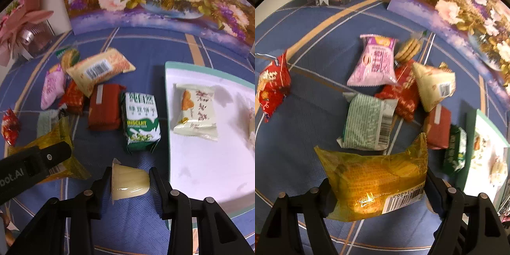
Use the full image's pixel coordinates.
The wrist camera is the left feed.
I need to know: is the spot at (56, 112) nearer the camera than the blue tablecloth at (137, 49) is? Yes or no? Yes
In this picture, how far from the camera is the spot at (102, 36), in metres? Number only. 0.267
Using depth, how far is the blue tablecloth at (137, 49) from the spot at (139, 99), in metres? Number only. 0.158
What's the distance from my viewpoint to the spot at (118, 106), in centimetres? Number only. 15.4
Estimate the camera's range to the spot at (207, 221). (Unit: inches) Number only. 1.7
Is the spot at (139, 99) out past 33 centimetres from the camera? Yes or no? No
